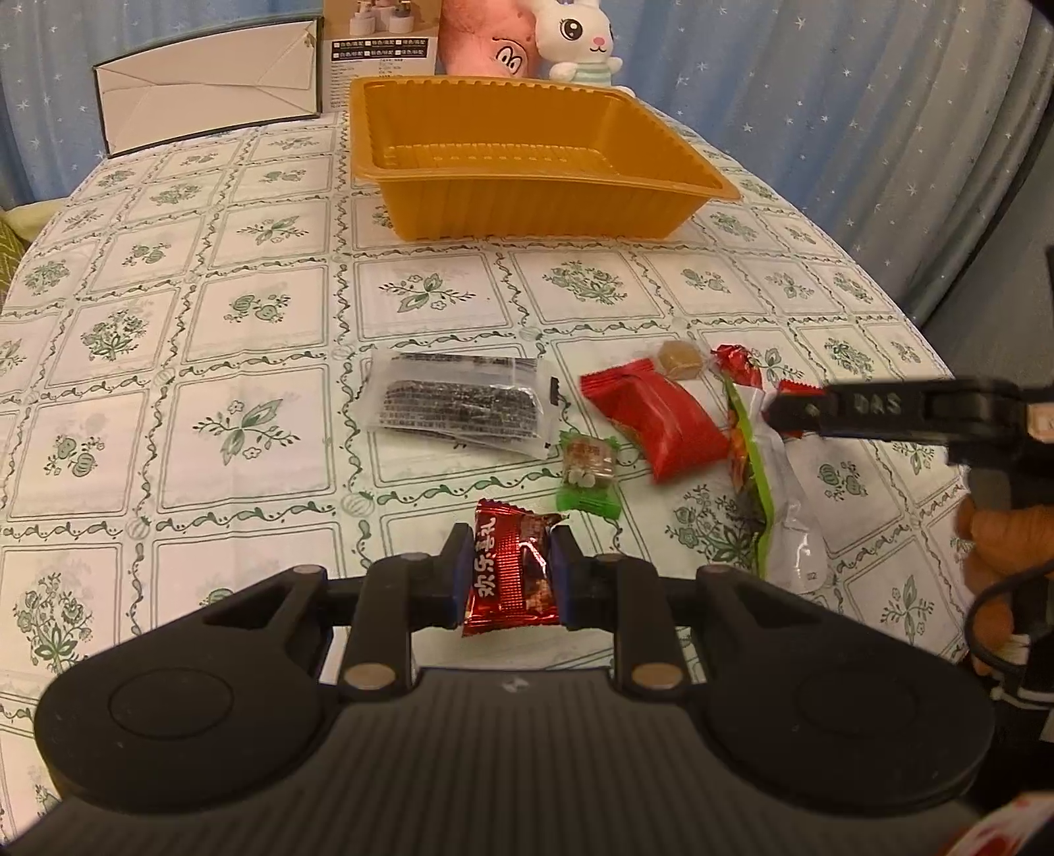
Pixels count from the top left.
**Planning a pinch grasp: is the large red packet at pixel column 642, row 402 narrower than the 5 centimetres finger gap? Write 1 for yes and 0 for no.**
1

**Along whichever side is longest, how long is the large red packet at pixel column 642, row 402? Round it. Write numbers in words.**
Six centimetres.

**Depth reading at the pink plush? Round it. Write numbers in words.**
Forty-five centimetres.

